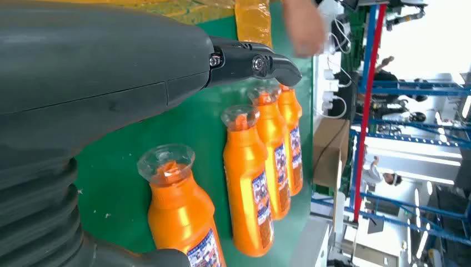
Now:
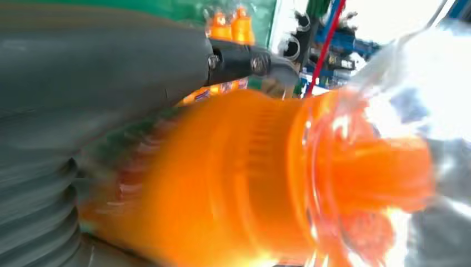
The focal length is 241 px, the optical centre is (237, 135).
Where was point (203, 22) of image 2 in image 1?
[249, 104]
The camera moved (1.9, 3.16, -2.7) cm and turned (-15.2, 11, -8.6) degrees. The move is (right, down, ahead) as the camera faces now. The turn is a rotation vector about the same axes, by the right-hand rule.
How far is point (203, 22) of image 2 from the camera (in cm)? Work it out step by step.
In image 1: (249, 104)
Lens distortion: small
With the camera's turn undone = (249, 104) rotated by (15.2, -11, 8.6) degrees = (212, 33)
Disparity in y = 33 − 22 = 11 px
Pixels from centre = 33 − 135 = -102 px
Depth = (focal length × move down − pixels from centre × move ahead) / disparity = (241 × 3.16 − (-102) × (-2.7)) / 11 = (761.56 − 275.4) / 11 = 486.16 / 11 = 44.2 cm
